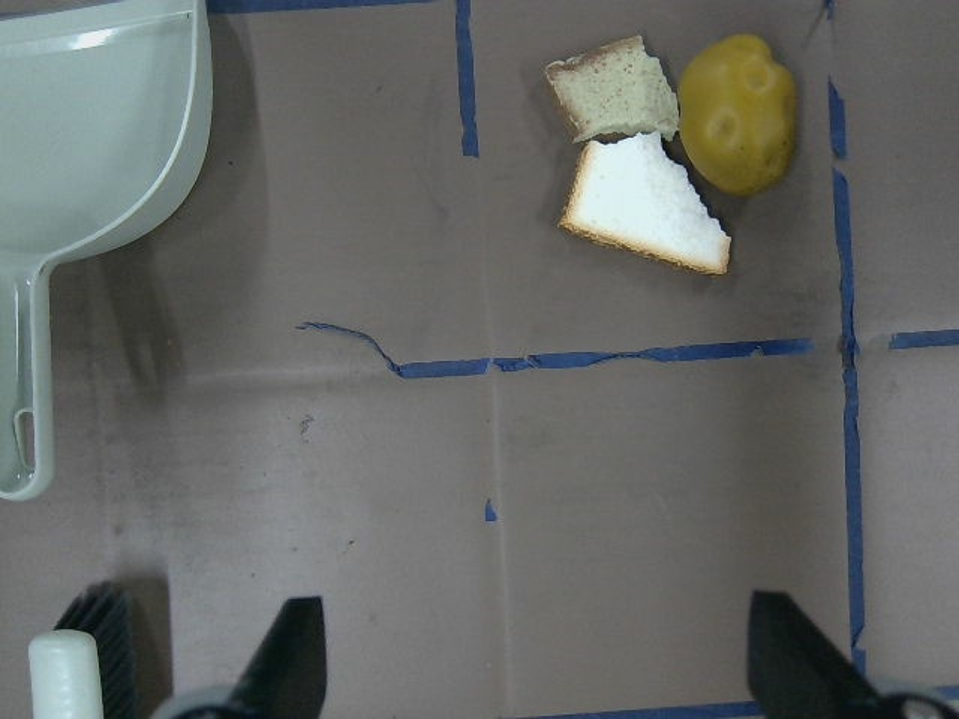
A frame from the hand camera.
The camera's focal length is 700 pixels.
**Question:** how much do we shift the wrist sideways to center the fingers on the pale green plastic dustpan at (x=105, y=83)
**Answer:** Approximately 9.8 in left.

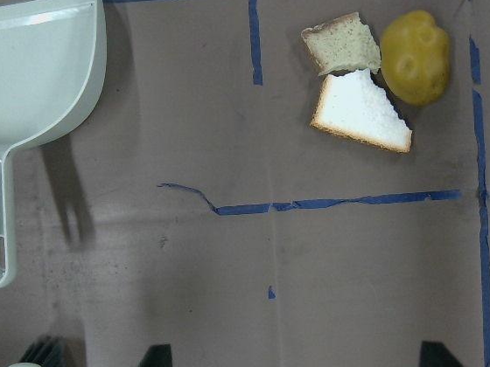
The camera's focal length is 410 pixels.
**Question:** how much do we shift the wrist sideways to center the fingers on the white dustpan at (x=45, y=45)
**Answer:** Approximately 9.8 in left.

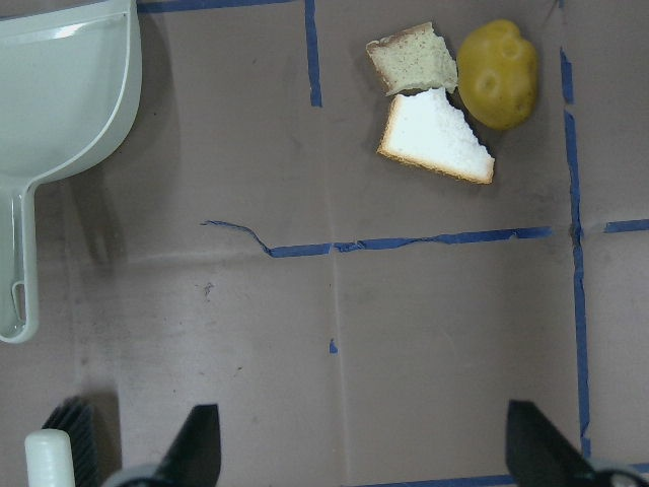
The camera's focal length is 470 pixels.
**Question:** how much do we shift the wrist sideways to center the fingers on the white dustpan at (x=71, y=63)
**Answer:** Approximately 9.9 in left.

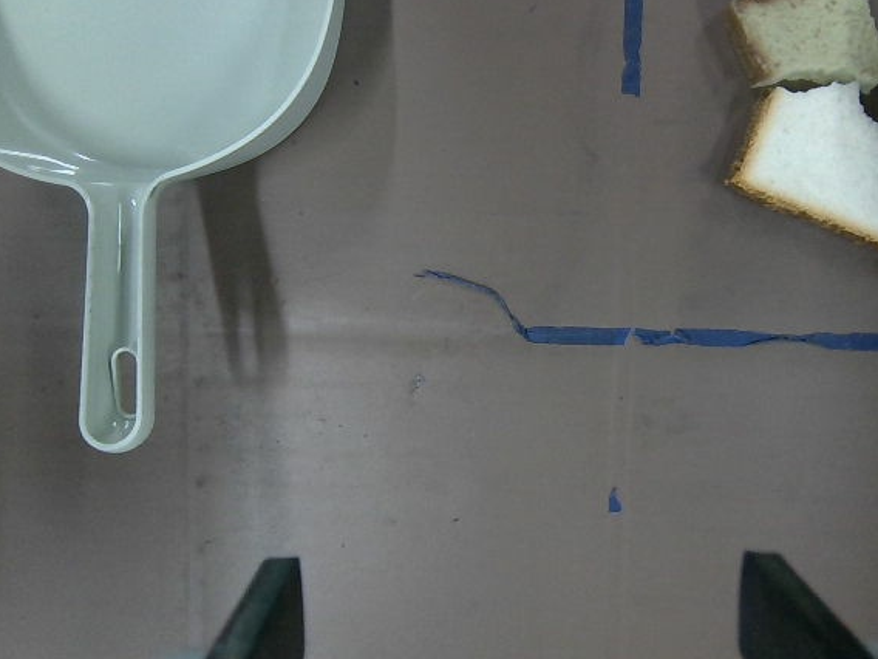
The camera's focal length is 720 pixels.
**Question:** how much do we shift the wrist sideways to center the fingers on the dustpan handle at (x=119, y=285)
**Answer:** Approximately 7.0 in left.

